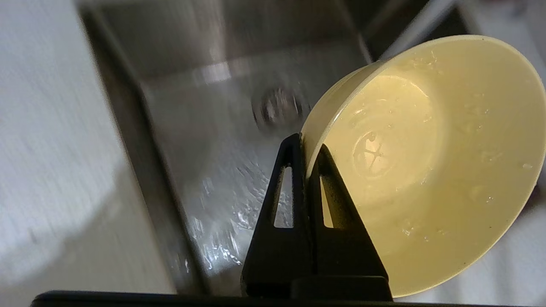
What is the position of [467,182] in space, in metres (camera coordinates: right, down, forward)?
(0.113, 0.017, 0.159)

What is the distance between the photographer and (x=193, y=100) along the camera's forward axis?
0.482m

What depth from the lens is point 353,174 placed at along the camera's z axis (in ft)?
0.559

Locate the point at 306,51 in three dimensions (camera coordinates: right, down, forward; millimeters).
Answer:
(65, -202, 550)

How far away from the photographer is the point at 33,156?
24.1 cm

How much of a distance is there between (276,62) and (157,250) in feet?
1.323

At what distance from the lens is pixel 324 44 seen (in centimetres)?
56.1

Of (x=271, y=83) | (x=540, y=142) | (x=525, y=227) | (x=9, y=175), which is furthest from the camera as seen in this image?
(x=271, y=83)

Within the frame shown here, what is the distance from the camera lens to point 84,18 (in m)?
0.280

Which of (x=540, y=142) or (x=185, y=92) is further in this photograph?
(x=185, y=92)

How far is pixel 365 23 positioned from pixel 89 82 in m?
0.508

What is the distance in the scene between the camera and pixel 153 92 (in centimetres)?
46.2

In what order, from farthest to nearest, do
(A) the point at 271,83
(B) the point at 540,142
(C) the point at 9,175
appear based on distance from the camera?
(A) the point at 271,83, (C) the point at 9,175, (B) the point at 540,142

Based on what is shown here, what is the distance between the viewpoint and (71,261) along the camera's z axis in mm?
233

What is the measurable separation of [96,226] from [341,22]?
502 mm

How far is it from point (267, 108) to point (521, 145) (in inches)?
16.27

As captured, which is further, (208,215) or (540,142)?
(208,215)

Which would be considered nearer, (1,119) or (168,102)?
(1,119)

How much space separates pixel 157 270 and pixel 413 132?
23.9 centimetres

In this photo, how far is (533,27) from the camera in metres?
0.433

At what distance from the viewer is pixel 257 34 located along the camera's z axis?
17.73 inches

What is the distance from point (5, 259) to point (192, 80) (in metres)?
0.344

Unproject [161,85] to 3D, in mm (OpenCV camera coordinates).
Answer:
(-187, -113, 463)
